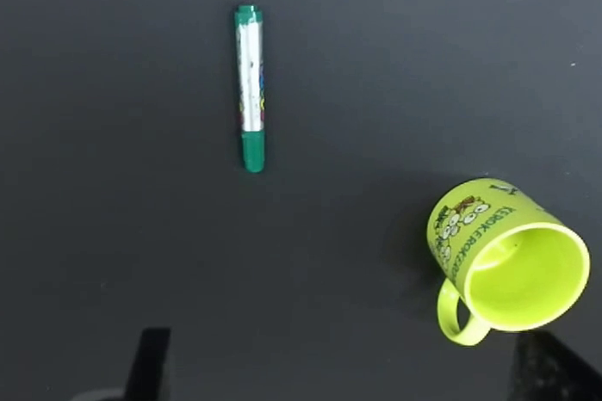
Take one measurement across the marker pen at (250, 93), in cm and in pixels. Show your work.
Actual size: about 11.9 cm
Edge pixels: (247, 4), (253, 172)
Apparent size = sqrt((253 - 247)^2 + (172 - 4)^2) = 168 px
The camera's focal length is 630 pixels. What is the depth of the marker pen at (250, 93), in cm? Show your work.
Depth = focal length * actual size / apparent size = 630 * 11.9 / 168 = 44.6 cm
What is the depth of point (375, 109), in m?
0.481
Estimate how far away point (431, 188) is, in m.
0.512
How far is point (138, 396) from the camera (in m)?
0.124
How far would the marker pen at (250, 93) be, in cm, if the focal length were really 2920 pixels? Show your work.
Depth = focal length * actual size / apparent size = 2920 * 11.9 / 168 = 206.8 cm
